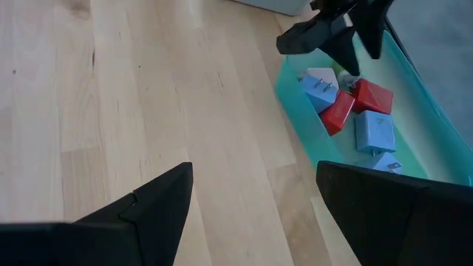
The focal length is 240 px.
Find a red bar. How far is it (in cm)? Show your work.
Position in the image: (334, 117)
Opposite edges: (330, 106), (346, 119)
Size in the image = √((346 − 330)² + (119 − 106)²) = 21 px
True size ≈ 2.5 cm
Distance = focal length × true size / size in the image = 240 × 2.5 / 21 = 28.6 cm
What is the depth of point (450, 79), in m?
1.686
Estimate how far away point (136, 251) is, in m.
0.059
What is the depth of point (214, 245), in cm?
27.2
